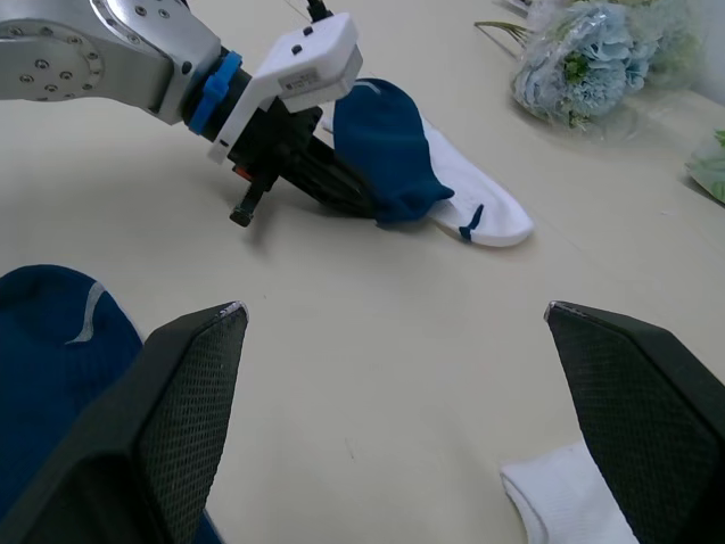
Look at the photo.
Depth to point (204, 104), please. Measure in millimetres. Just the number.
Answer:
253
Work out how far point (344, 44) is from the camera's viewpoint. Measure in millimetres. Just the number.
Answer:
225
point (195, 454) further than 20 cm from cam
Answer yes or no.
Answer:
no
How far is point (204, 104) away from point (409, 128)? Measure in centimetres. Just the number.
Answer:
18.8
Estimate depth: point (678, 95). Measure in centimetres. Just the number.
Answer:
53.4
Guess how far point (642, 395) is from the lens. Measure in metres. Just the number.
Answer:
0.070
